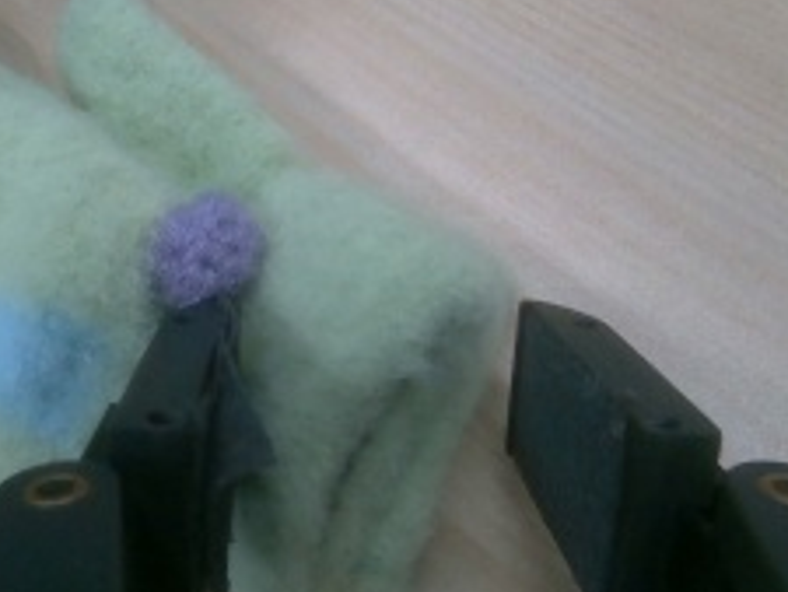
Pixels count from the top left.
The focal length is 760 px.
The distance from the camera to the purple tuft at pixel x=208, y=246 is 9.9cm.
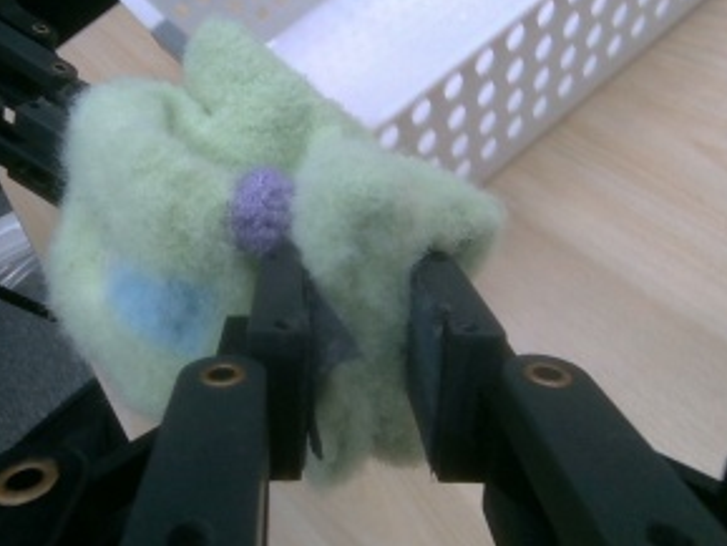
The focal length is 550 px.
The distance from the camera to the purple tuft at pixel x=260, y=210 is 9.1cm.
